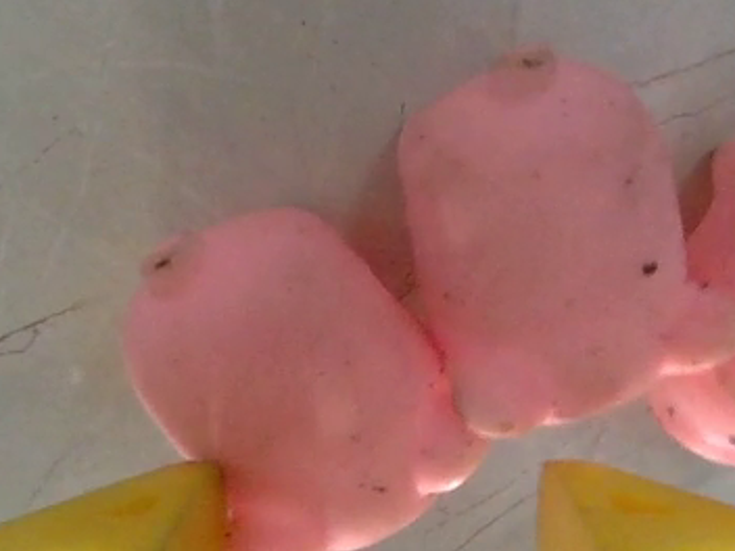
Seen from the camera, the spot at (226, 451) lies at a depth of 9.2 centimetres.
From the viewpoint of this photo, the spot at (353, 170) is 10.2 centimetres away.
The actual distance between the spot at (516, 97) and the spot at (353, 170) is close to 2.7 centimetres.
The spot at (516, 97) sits 8.2 centimetres from the camera.
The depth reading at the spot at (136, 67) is 9.4 centimetres.
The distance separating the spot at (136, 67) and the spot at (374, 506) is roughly 5.6 centimetres.
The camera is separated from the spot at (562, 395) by 9.0 centimetres.
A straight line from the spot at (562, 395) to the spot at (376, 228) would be 3.1 centimetres long.
